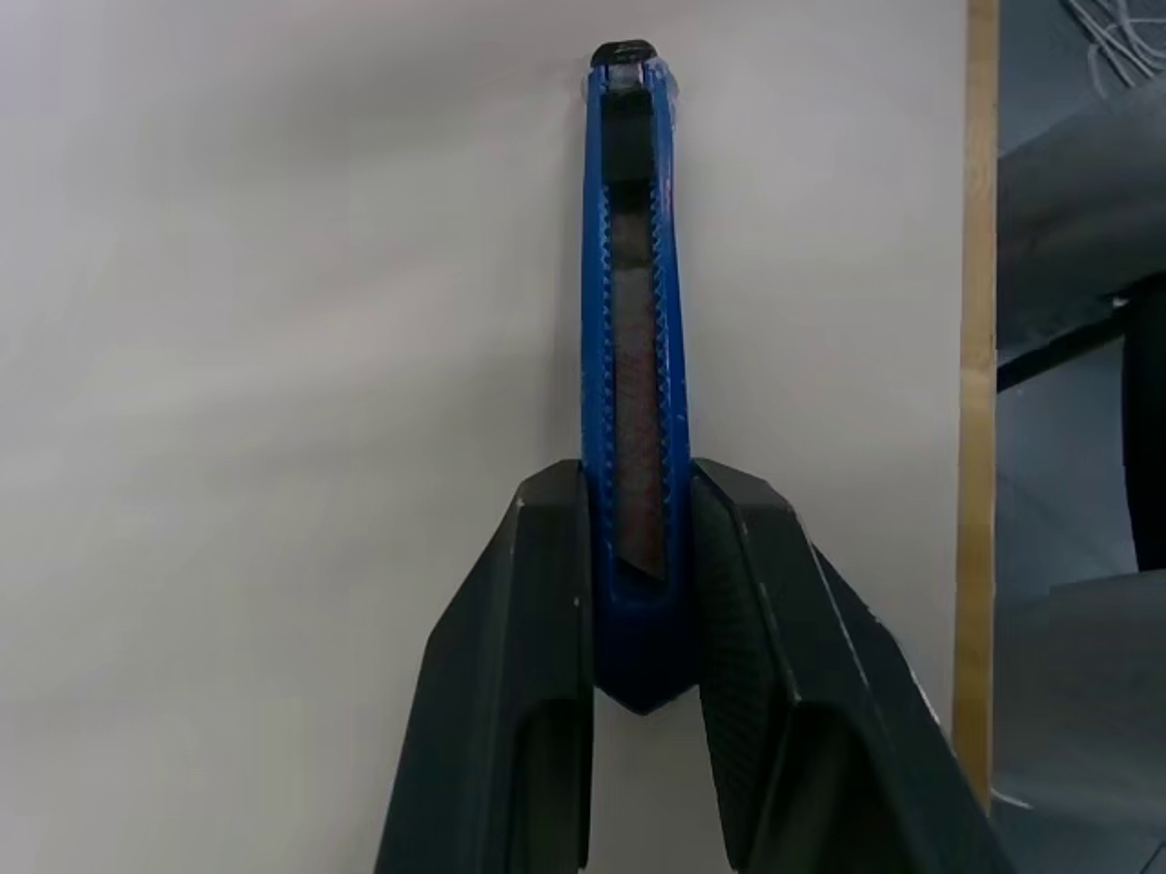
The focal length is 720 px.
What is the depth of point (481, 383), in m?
0.118
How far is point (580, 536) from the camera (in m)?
0.073
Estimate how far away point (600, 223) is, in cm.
10.6
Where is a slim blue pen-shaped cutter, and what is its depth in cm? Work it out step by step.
Position in the image: (633, 337)
Endpoints: (583, 378), (683, 374)
Apparent size = sqrt((683 - 583)^2 + (378 - 374)^2) = 100 px
True size: about 1.3 cm
Depth = focal length * true size / apparent size = 720 * 1.3 / 100 = 9.4 cm
